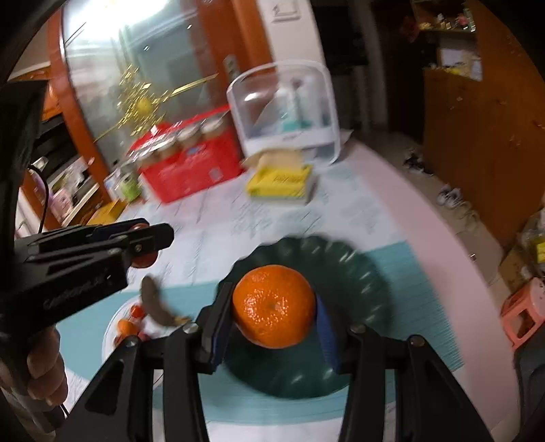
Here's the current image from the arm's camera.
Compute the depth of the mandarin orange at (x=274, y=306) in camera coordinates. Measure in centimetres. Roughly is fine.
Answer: Depth: 10 cm.
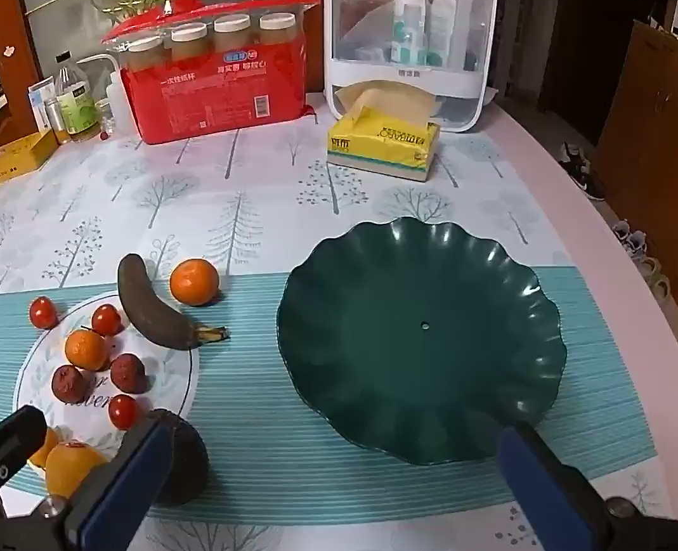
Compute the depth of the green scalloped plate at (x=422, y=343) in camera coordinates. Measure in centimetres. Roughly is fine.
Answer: Depth: 31 cm.
